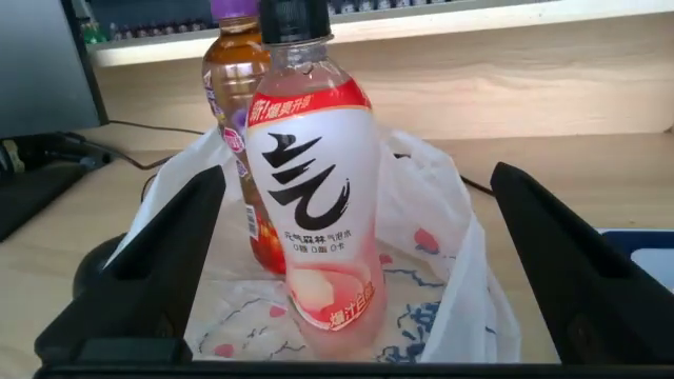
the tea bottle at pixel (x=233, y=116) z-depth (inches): 8.8
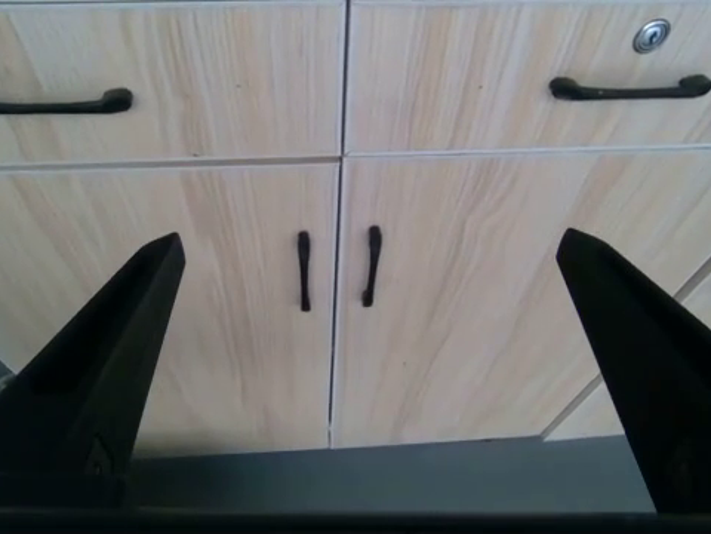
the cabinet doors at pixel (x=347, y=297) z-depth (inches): 24.6
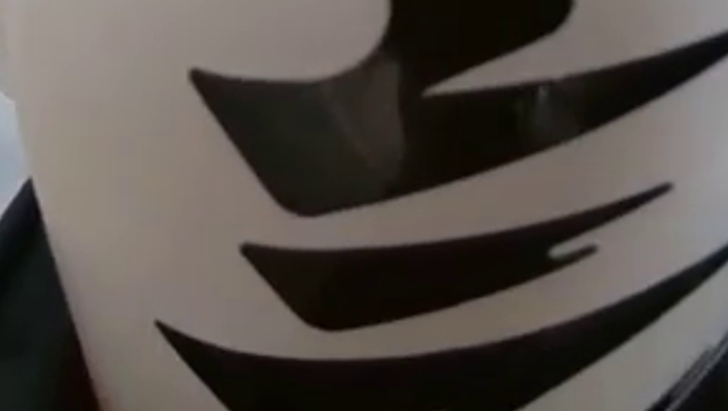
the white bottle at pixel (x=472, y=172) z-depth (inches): 2.3
